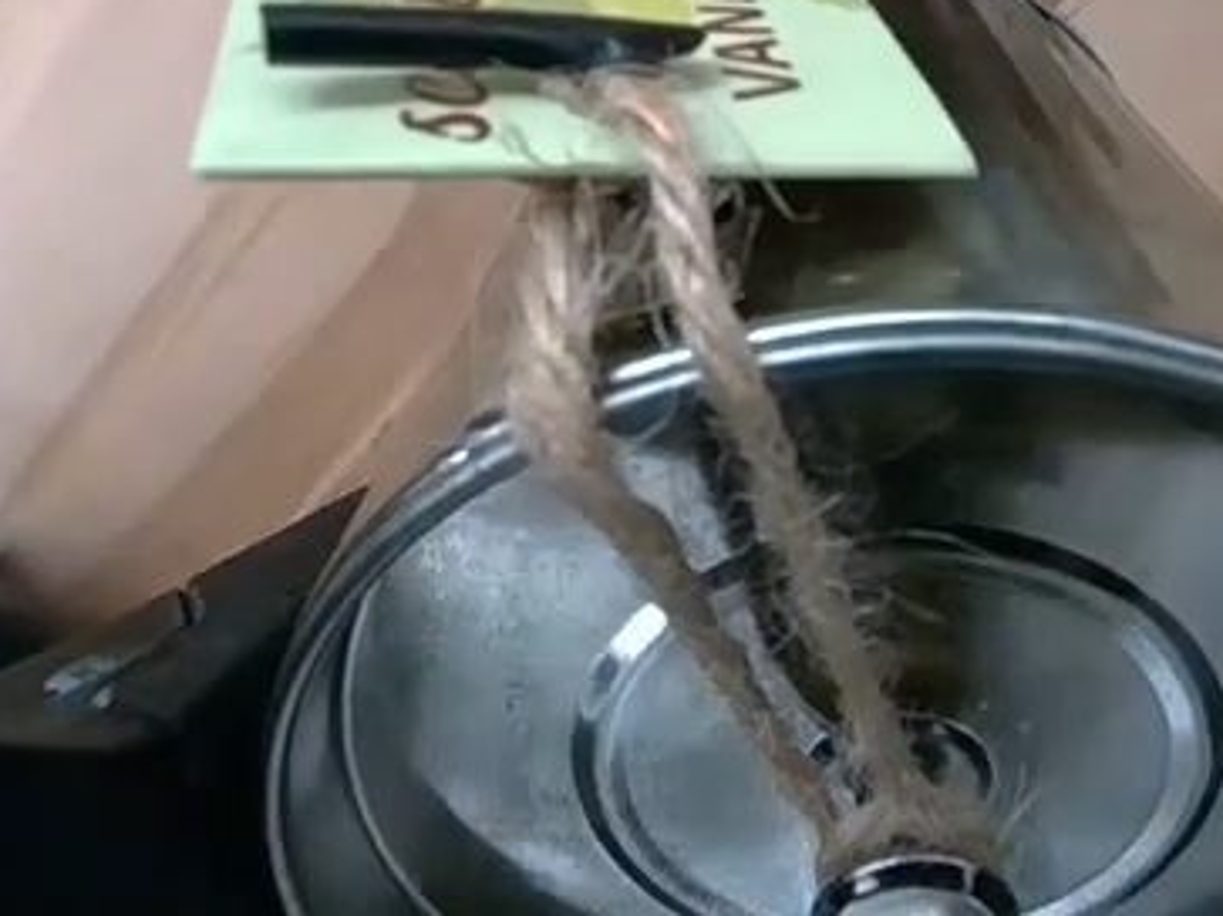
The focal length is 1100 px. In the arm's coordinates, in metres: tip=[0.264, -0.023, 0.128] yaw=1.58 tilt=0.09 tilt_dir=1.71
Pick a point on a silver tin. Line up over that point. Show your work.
Silver tin: at (1019, 550)
Going straight down, the gripper lands at: (853, 517)
Error right in the picture ≈ 0.006 m
Error up in the picture ≈ 0.015 m, ignoring height (the point only appears below the landing spot because of the viewpoint)
Picture right, in the arm's axes = (cos(yaw), sin(yaw)) = (cos(1.58), sin(1.58)) = (-0.009, 1.000)
Picture up, in the arm's axes = (-sin(yaw), cos(yaw)) = (-1.000, -0.009)
Move = error right × picture right + error up × picture up = 0.006 × (-0.009, 1.000) + 0.015 × (-1.000, -0.009) = (-0.015, 0.006) m
New position = tip + move = (0.264, -0.023) + (-0.015, 0.006) = (0.249, -0.017) m
Distance to move = √((-0.015)² + 0.006²) = 0.016 m
Lined up before moving (within 0.02 m)? 0.016 < 0.02, so yes
